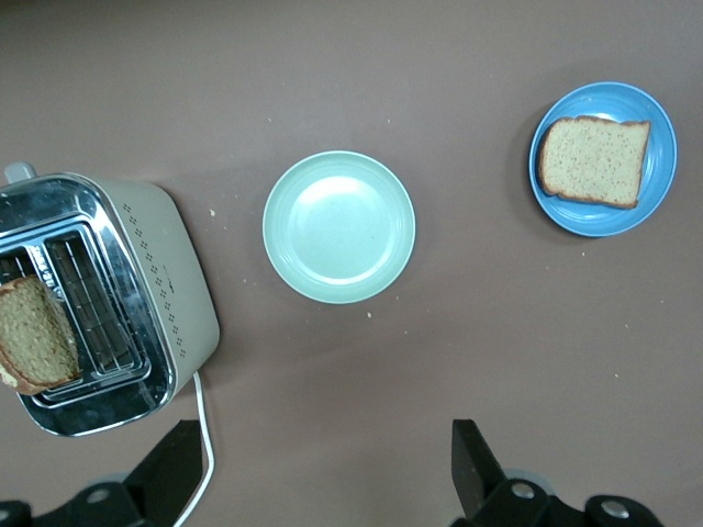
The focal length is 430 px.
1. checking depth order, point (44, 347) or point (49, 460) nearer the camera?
point (44, 347)
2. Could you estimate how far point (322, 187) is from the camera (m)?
0.560 meters
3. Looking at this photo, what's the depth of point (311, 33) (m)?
0.538 meters
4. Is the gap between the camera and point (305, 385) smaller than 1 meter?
yes
